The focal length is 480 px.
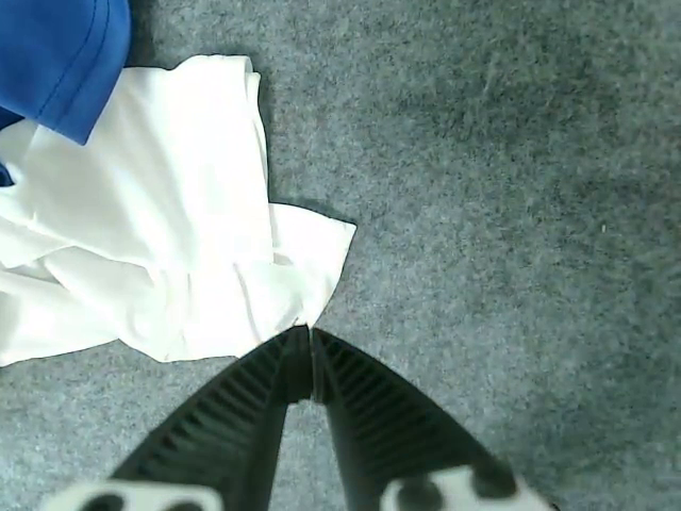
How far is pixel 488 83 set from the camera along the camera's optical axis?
8.14 inches

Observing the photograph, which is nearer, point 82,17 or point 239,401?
point 239,401

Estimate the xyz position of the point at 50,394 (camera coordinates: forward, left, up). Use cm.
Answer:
(25.7, 15.4, -7.3)

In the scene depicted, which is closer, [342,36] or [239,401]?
[239,401]

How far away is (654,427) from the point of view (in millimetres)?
234

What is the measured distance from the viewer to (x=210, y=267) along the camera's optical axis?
0.215 meters

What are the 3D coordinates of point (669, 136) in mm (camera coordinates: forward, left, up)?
(205, -141, 51)

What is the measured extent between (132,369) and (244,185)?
11.8 centimetres

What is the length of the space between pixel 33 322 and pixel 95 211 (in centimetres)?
9.9

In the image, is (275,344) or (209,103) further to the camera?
(209,103)

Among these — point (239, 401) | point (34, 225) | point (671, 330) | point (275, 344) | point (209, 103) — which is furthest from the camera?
point (671, 330)

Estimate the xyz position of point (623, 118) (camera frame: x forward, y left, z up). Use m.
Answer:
(0.206, -0.121, 0.059)

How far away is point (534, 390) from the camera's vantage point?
0.234 m

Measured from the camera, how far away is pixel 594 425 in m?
0.236

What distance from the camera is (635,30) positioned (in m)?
0.198

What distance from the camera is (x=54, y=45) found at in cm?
16.8

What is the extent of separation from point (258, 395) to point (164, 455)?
0.023 meters

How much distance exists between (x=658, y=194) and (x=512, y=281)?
0.236ft

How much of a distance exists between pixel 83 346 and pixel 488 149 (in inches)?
8.74

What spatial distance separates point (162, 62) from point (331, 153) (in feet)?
0.280

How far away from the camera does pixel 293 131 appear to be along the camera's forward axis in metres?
0.217

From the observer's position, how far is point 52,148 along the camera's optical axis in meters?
0.179

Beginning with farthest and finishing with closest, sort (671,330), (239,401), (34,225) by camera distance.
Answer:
(671,330), (34,225), (239,401)
